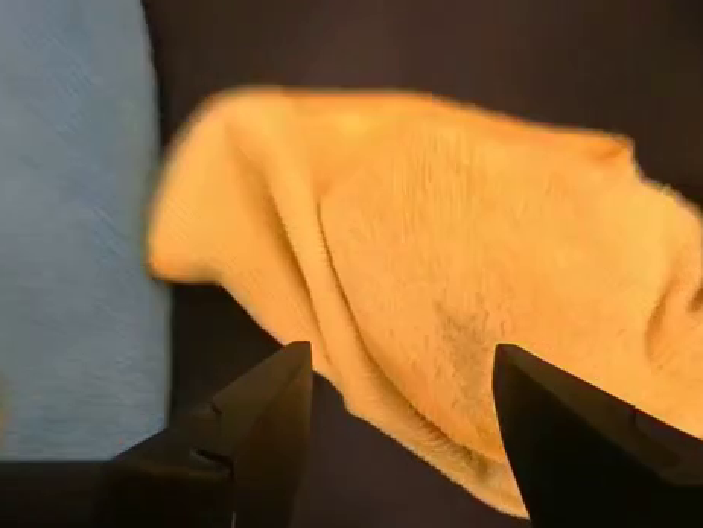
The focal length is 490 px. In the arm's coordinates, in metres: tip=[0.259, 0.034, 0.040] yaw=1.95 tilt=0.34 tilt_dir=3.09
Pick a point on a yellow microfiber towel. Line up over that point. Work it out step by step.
Yellow microfiber towel: at (422, 229)
Where the gripper would land: (391, 344)
Error right in the image: about 0.009 m
Error up in the image: about 0.031 m
Image right, in the arm's axes = (cos(yaw), sin(yaw)) = (cos(1.95), sin(1.95)) = (-0.370, 0.929)
Image up, in the arm's axes = (-sin(yaw), cos(yaw)) = (-0.929, -0.370)
Move = error right * image right + error up * image up = 0.009 * (-0.370, 0.929) + 0.031 * (-0.929, -0.370) = (-0.032, -0.003) m
Goal = tip + move = (0.259, 0.034) + (-0.032, -0.003) = (0.227, 0.031) m
Distance to move = sqrt((-0.032)^2 + (-0.003)^2) = 0.032 m
Lined up to begin with (within 0.02 m)? 0.032 >= 0.02, so no
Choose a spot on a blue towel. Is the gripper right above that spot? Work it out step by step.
Blue towel: at (15, 111)
Where the gripper would land: (391, 344)
Error right in the image: about -0.085 m
Error up in the image: about 0.054 m
Image right, in the arm's axes = (cos(yaw), sin(yaw)) = (cos(1.95), sin(1.95)) = (-0.370, 0.929)
Image up, in the arm's axes = (-sin(yaw), cos(yaw)) = (-0.929, -0.370)
Move = error right * image right + error up * image up = -0.085 * (-0.370, 0.929) + 0.054 * (-0.929, -0.370) = (-0.019, -0.099) m
Goal = tip + move = (0.259, 0.034) + (-0.019, -0.099) = (0.240, -0.065) m
Distance to move = sqrt((-0.019)^2 + (-0.099)^2) = 0.101 m
Lined up (within 0.02 m)? 0.101 >= 0.02, so no
